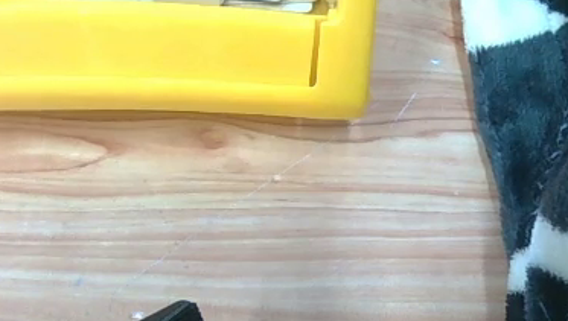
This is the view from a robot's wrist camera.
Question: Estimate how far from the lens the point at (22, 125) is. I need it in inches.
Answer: Around 8.8 in

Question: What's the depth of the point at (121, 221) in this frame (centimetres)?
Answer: Around 20.6 cm

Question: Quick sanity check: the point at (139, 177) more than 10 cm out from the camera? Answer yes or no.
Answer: Yes

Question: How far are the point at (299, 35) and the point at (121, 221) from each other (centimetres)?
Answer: Around 7.7 cm

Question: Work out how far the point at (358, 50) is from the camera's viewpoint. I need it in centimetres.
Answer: Around 18.4 cm

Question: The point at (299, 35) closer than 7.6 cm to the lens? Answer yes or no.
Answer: No

